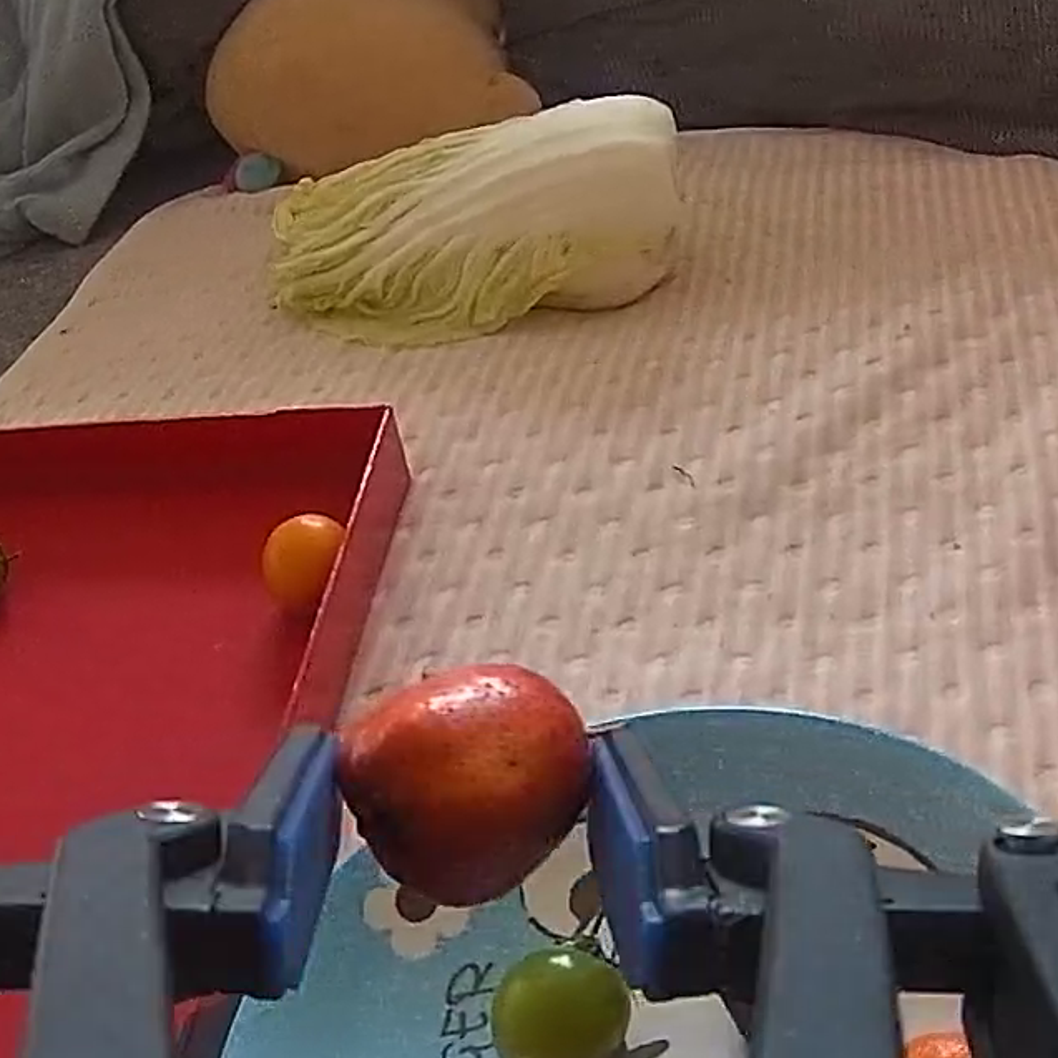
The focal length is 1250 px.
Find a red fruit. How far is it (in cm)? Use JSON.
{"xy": [462, 773], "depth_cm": 13.1}
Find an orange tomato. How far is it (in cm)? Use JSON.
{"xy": [304, 547], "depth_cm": 39.9}
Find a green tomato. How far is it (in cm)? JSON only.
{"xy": [563, 1005], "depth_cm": 25.3}
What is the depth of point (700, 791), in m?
0.30
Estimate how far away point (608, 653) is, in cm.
36.9
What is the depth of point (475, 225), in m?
0.51
